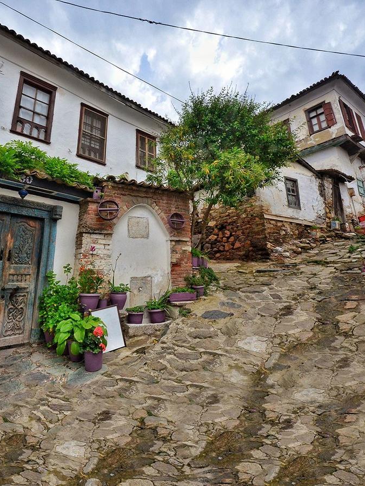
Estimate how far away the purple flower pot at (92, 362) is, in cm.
405.5
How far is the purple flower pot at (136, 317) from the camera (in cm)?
551.2
